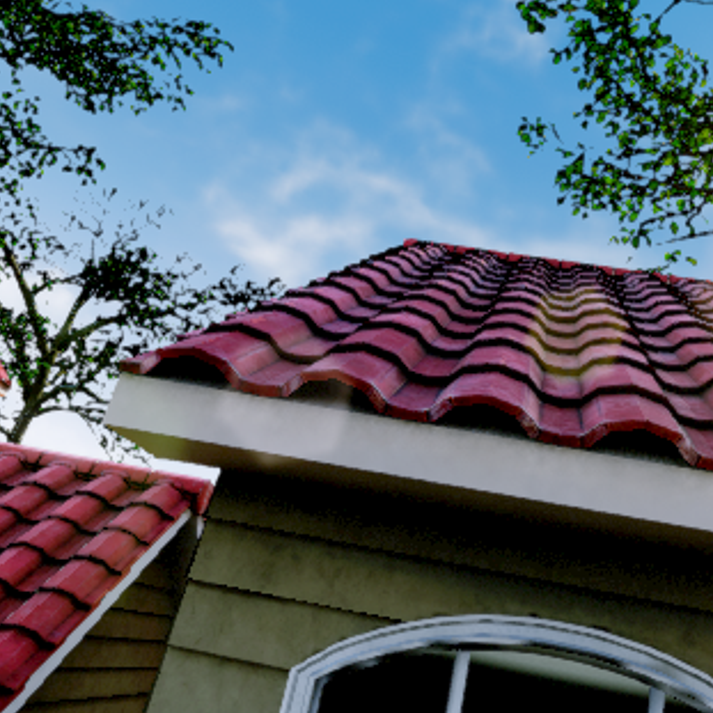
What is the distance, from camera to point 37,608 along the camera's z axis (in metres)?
5.73

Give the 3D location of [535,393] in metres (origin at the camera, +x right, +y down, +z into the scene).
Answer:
(0.74, 0.15, 2.92)

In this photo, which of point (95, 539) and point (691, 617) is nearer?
point (691, 617)

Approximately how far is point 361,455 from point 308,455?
189 mm

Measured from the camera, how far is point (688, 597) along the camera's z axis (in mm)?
2674

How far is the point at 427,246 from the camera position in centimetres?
719

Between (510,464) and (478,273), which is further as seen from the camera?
(478,273)

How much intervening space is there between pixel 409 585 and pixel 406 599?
0.05 m

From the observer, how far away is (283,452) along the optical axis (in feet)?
8.79

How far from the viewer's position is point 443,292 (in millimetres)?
4682

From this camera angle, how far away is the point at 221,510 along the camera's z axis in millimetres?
3131

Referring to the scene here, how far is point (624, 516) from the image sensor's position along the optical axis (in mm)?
2406

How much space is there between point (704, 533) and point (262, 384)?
1.66 m

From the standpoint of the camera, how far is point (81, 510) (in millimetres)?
6955

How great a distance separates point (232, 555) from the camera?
3054mm

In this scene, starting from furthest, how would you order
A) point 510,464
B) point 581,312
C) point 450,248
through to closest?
point 450,248, point 581,312, point 510,464

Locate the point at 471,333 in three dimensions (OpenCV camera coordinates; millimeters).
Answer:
(628, -119, 3840)

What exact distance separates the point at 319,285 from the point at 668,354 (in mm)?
2065

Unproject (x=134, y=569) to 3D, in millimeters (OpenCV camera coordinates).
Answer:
(-1816, 1802, 6469)

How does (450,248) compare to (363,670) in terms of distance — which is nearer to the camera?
(363,670)

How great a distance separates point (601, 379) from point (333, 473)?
1174 millimetres

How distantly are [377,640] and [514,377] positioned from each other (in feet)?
3.81

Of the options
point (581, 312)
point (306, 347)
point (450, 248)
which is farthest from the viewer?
point (450, 248)
